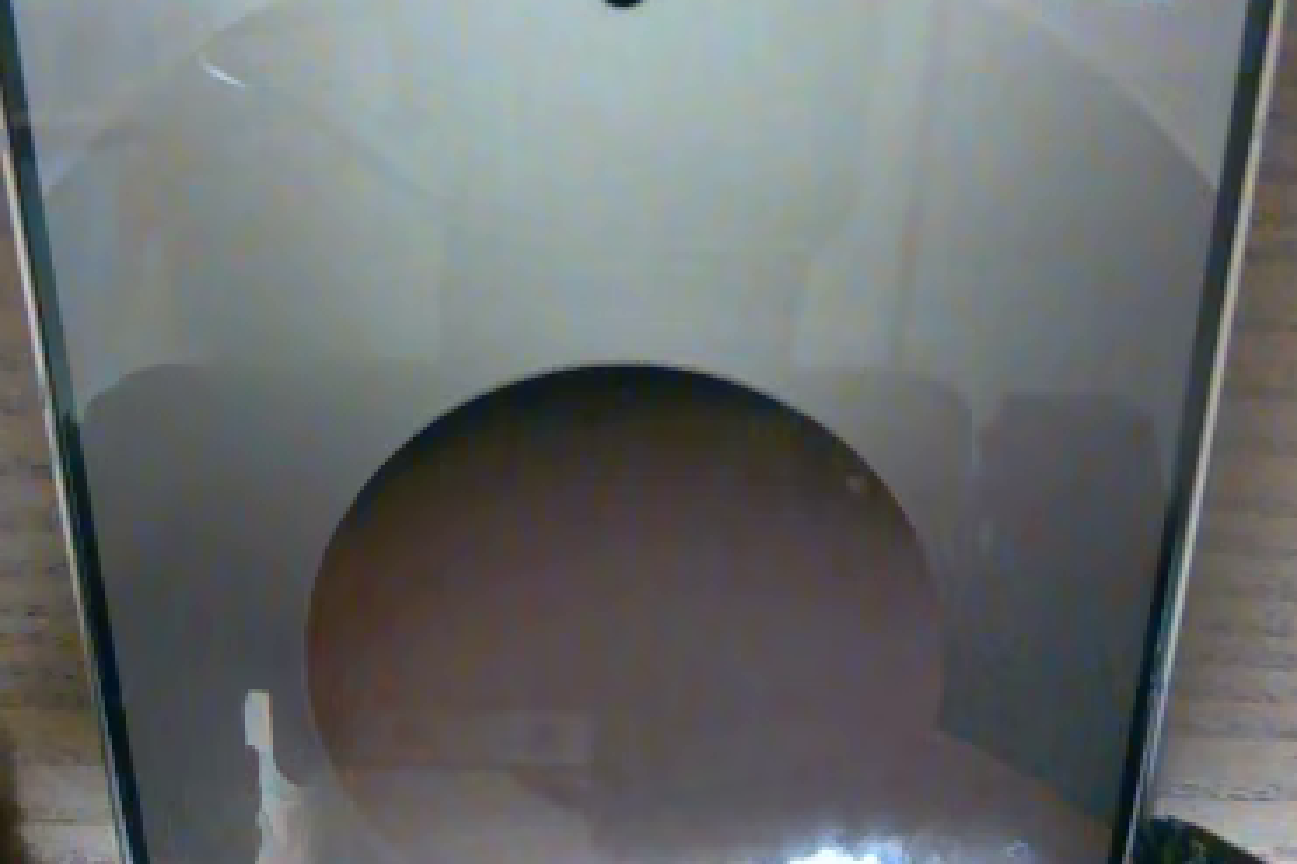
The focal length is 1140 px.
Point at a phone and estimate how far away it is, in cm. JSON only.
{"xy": [631, 222], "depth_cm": 7.2}
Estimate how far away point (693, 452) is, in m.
0.08
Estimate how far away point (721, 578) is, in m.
0.08
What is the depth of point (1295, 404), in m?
0.09
